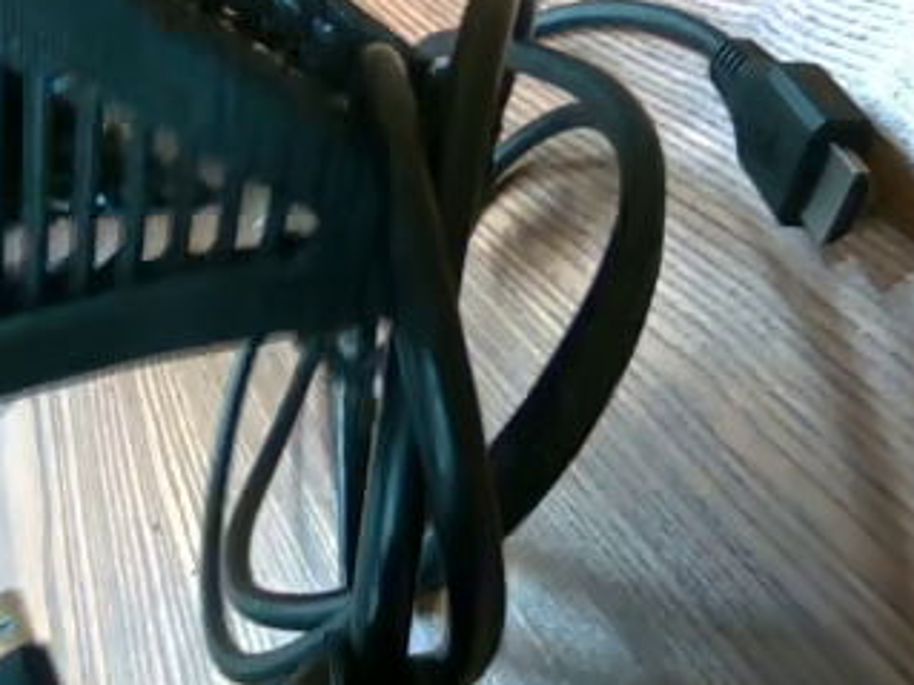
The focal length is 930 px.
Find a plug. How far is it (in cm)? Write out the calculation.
Pixel: (800, 121)
Edge pixels: (742, 167), (847, 97)
Size in the image = √((847 - 742)² + (167 - 97)²) = 126 px
True size ≈ 2.0 cm
Depth = focal length × true size / size in the image = 930 × 2.0 / 126 = 14.8 cm
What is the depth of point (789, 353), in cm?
15.8
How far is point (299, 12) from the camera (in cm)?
10.8
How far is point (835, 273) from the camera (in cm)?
15.5
